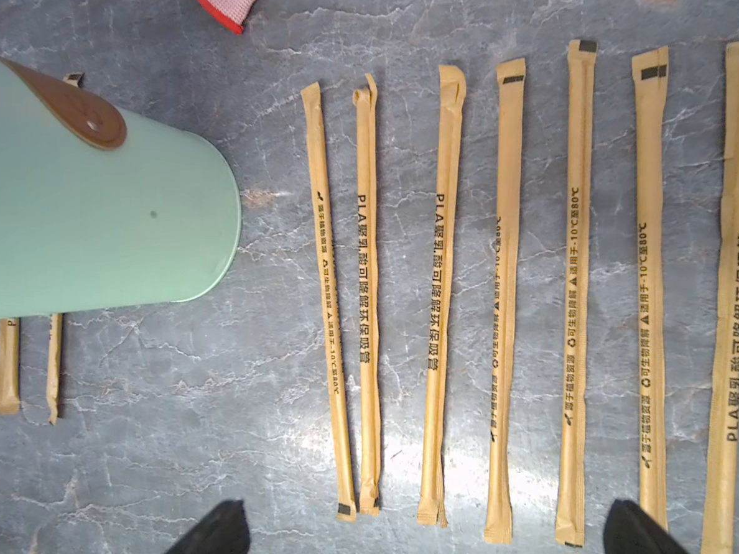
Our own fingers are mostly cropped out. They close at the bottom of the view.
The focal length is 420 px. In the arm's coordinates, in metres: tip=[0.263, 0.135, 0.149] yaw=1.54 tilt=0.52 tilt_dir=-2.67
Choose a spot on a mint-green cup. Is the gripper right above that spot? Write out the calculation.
Mint-green cup: pixel (35, 205)
Spot straight below the gripper: (488, 390)
Error right in the picture ≈ -0.159 m
Error up in the picture ≈ 0.078 m
Picture right, in the arm's axes = (cos(yaw), sin(yaw)) = (cos(1.54), sin(1.54)) = (0.031, 1.000)
Picture up, in the arm's axes = (-sin(yaw), cos(yaw)) = (-1.000, 0.031)
Move = error right · picture right + error up · picture up = -0.159 · (0.031, 1.000) + 0.078 · (-1.000, 0.031) = (-0.083, -0.157) m
Goal = tip + move = (0.263, 0.135) + (-0.083, -0.157) = (0.180, -0.022) m
Length of the move = √((-0.083)² + (-0.157)²) = 0.178 m
Lined up (within 0.02 m)? 0.178 ≥ 0.02, so no
